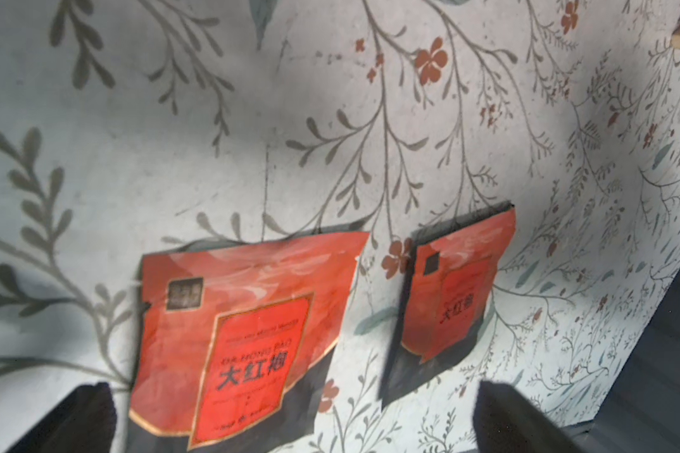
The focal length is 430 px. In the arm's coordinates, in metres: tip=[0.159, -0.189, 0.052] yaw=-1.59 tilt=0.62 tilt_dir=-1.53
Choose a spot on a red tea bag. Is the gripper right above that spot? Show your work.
Red tea bag: at (239, 349)
Where the gripper would land: (213, 302)
Offset right in the image ≈ 0.006 m
Offset up in the image ≈ -0.020 m
Image right, in the arm's axes = (cos(yaw), sin(yaw)) = (cos(-1.59), sin(-1.59)) = (-0.019, -1.000)
Image up, in the arm's axes = (-sin(yaw), cos(yaw)) = (1.000, -0.019)
Move = offset right × image right + offset up × image up = 0.006 × (-0.019, -1.000) + (-0.020) × (1.000, -0.019) = (-0.020, -0.006) m
New position = tip + move = (0.159, -0.189) + (-0.020, -0.006) = (0.139, -0.195) m
Length of the move = √((-0.020)² + (-0.006)²) = 0.021 m
Lined up (within 0.02 m)? 0.021 ≥ 0.02, so no
